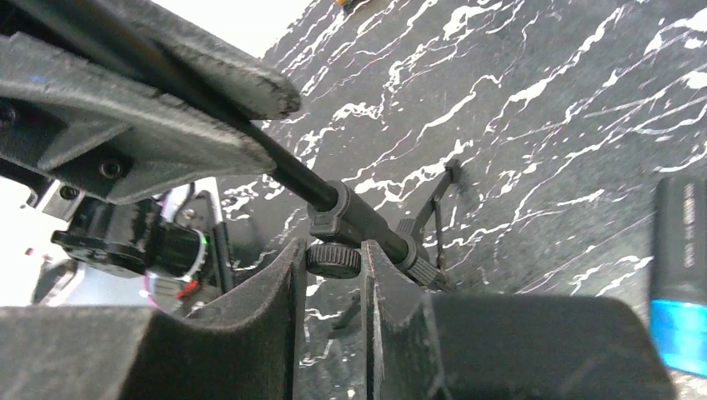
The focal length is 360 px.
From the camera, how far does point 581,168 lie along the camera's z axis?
0.245m

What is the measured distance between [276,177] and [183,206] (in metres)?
0.452

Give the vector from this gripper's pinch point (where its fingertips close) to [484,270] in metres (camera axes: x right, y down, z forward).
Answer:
(0.101, 0.030, 0.108)

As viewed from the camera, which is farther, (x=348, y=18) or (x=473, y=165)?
(x=348, y=18)

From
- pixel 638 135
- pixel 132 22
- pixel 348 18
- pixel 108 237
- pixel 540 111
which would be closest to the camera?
pixel 132 22

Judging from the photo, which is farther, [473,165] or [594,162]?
[473,165]

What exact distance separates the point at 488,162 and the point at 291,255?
0.703 ft

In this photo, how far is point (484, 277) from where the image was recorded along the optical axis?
0.256 metres

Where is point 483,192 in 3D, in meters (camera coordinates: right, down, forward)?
(0.100, -0.009, 0.279)

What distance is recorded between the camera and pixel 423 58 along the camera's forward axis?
36.7cm

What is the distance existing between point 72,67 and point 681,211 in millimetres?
272

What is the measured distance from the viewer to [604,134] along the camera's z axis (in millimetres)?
245

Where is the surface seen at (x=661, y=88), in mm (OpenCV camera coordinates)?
(203, -76, 236)

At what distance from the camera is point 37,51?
0.077 m

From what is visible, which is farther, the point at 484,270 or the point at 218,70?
the point at 484,270

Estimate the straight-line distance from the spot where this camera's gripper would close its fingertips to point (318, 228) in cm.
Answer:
1.6

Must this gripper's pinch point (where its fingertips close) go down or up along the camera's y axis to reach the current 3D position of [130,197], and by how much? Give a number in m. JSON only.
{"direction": "up", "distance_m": 0.020}

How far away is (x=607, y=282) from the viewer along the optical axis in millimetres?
214

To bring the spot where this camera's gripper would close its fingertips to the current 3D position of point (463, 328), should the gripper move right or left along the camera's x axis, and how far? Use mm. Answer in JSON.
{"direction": "right", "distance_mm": 18}

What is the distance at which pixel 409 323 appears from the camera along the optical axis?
4.3 centimetres

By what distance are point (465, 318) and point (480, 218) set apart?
0.254 m

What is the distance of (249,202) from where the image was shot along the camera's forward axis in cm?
44.5

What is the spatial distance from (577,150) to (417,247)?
150mm

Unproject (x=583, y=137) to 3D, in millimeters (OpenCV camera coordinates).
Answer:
(161, -46, 252)

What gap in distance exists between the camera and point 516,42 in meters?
0.312

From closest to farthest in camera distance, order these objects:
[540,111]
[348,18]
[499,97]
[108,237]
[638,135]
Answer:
1. [638,135]
2. [540,111]
3. [499,97]
4. [108,237]
5. [348,18]

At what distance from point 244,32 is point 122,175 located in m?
0.512
